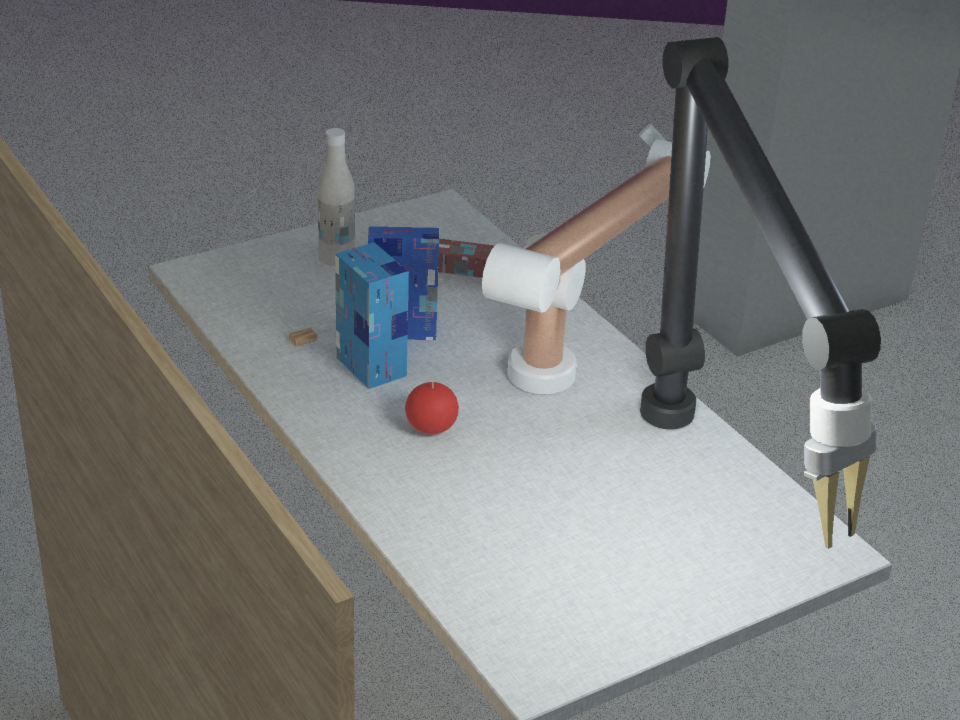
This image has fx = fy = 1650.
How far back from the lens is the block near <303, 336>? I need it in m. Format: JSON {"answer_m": 2.53}
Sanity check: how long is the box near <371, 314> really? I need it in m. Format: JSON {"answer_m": 0.21}
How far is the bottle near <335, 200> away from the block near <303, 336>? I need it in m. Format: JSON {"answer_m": 0.26}
